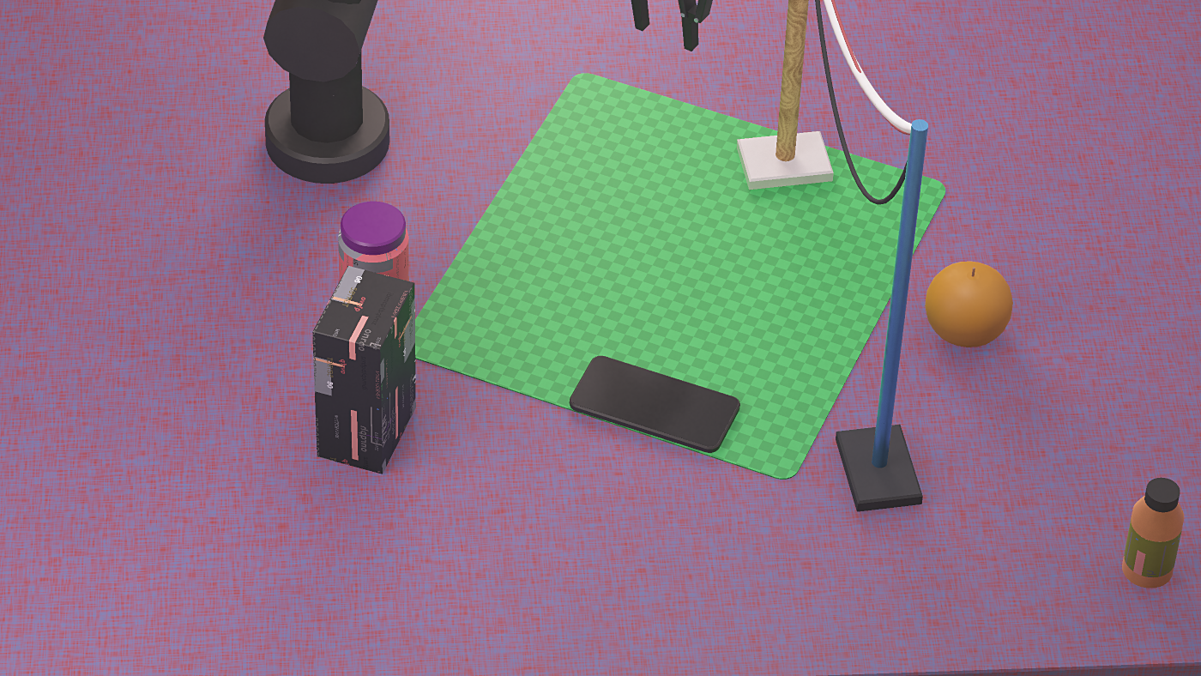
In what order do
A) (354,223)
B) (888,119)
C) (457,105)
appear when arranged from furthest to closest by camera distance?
1. (457,105)
2. (354,223)
3. (888,119)

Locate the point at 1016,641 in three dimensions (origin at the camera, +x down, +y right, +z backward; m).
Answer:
(0.271, 0.372, -3.434)

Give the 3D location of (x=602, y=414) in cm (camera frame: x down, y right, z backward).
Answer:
(7.2, 0.2, -359.9)

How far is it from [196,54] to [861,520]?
90.1 cm

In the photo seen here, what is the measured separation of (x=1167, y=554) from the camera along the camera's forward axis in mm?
3452

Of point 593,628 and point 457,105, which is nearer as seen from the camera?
point 593,628

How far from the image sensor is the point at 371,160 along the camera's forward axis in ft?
12.526

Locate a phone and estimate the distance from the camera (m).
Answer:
(654, 404), 3.609 m

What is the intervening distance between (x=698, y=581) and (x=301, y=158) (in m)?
0.639

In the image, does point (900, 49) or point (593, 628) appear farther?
point (900, 49)

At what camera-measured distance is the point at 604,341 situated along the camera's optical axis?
3675mm

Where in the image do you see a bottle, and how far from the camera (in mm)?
[1154, 535], 3431 mm

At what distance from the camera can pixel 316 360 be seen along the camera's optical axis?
3469 millimetres

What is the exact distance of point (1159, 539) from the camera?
3433 millimetres

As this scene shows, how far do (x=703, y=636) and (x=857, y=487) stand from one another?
8.69 inches

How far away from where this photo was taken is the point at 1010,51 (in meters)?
3.983

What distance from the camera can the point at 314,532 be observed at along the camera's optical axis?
3500 millimetres

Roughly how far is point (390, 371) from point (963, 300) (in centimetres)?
55.7

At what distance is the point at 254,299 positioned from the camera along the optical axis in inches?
145.78
